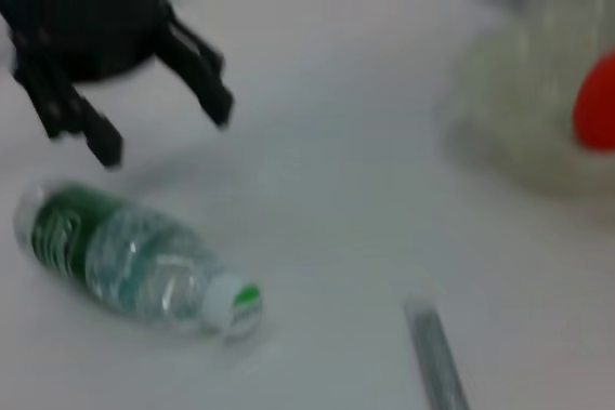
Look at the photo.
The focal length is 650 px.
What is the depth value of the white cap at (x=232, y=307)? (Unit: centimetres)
Around 33.7 cm.
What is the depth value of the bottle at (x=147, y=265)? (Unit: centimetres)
Around 35.6 cm.
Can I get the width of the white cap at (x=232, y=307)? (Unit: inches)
Around 1.3 in.
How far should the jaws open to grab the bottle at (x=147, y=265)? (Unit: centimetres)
Around 5.9 cm.
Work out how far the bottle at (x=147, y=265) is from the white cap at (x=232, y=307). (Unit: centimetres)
Around 5.6 cm.
